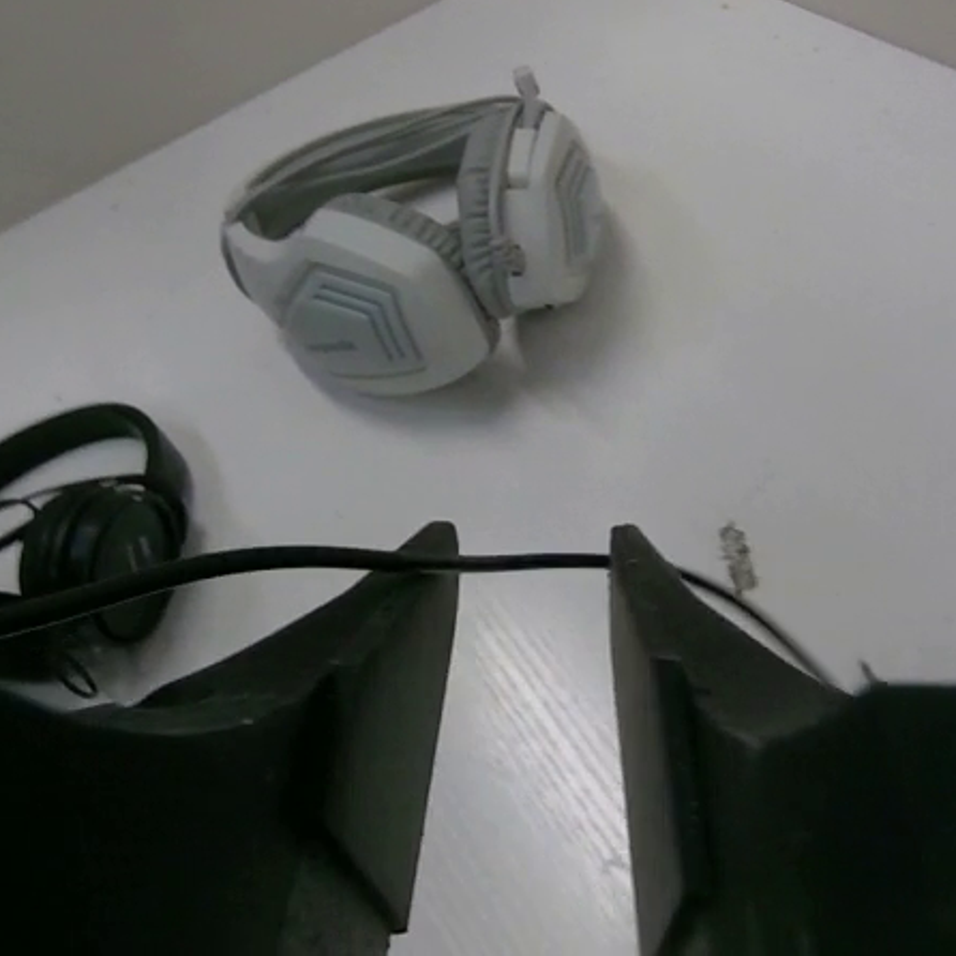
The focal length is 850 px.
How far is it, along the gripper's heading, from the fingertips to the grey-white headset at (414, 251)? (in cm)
Around 20.8 cm
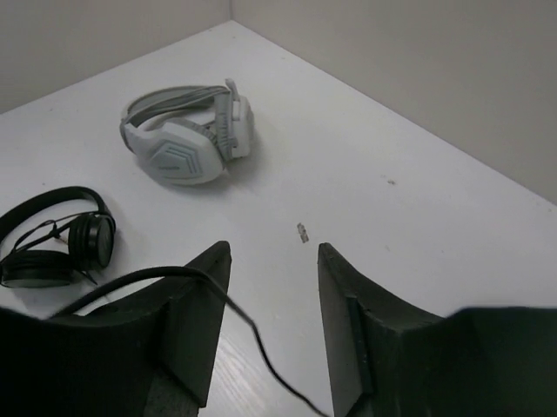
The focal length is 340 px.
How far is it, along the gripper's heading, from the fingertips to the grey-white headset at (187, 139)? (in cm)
Around 27.1 cm
